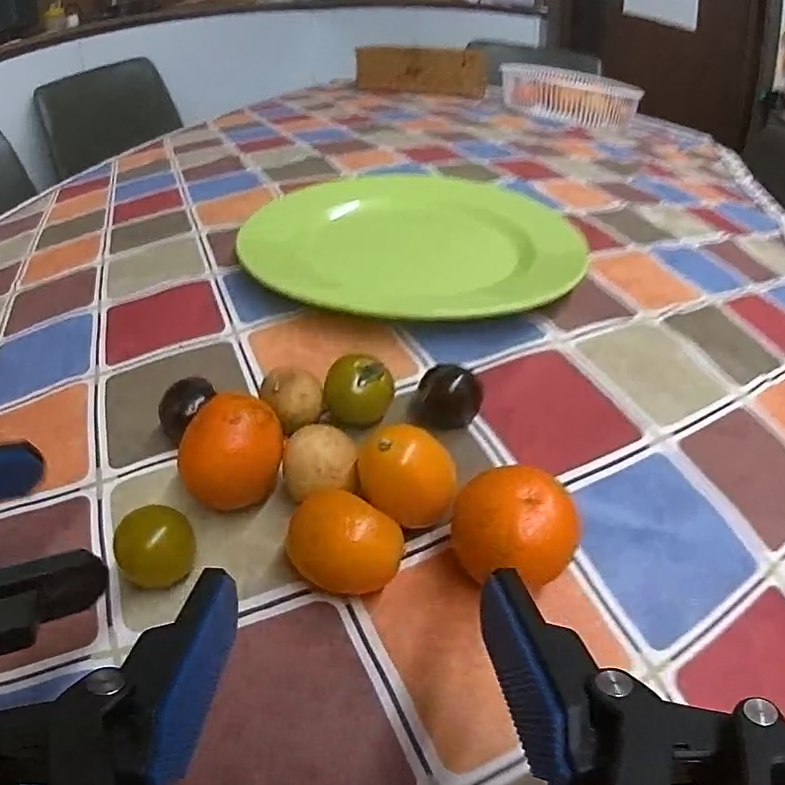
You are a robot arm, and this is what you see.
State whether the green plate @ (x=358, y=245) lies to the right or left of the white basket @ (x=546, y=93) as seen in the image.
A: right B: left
B

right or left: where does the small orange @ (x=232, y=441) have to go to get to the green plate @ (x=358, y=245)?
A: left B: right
B

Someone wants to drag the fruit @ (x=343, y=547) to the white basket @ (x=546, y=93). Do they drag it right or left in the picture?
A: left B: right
B

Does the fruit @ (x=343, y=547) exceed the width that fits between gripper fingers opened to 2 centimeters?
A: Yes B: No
A

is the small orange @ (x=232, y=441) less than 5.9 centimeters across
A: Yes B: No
A

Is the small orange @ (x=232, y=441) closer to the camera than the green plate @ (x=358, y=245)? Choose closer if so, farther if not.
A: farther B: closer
B

